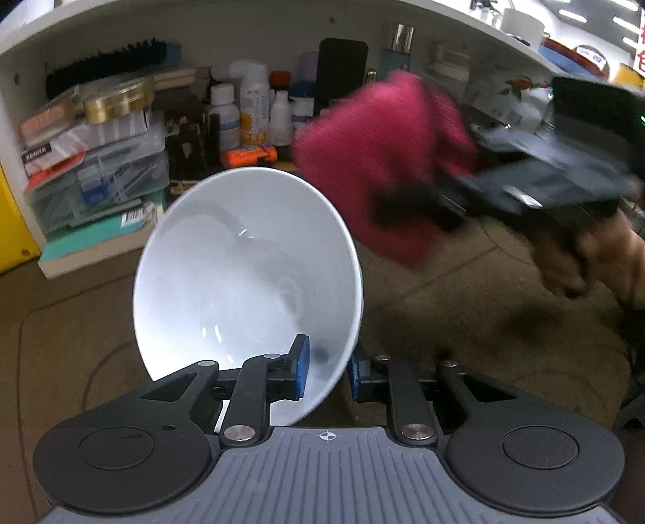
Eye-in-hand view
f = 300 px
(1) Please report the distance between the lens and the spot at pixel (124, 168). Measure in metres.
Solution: Approximately 0.216 m.
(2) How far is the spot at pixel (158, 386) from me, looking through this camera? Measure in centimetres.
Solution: Approximately 7.2 cm.
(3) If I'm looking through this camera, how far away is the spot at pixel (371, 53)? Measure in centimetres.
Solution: Approximately 40.4 cm.
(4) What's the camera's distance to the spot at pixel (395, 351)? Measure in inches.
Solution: Approximately 7.6 in.
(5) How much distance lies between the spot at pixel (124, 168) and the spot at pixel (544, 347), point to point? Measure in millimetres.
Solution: Approximately 399 mm.
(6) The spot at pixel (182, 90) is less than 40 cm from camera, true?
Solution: Yes.
